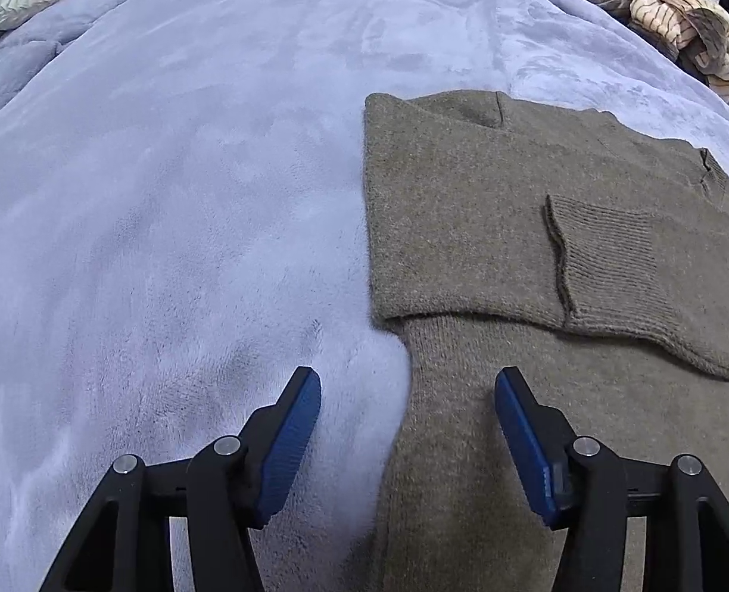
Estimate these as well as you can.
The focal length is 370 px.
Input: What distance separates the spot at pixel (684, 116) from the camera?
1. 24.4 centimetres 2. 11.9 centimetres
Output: 1
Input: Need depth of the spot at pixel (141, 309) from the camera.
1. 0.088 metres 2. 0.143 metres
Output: 2
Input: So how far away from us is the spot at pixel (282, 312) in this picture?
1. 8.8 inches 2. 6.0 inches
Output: 2
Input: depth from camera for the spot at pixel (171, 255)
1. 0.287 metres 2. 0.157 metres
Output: 2
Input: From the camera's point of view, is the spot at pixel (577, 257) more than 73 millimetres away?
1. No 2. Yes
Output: 2
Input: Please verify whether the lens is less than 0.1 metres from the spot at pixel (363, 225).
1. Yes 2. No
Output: 2
